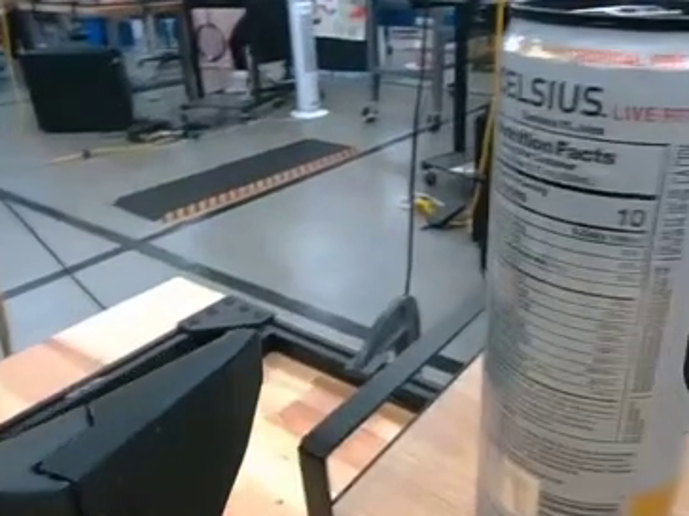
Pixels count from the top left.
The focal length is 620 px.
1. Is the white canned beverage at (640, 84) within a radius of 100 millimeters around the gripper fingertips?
yes
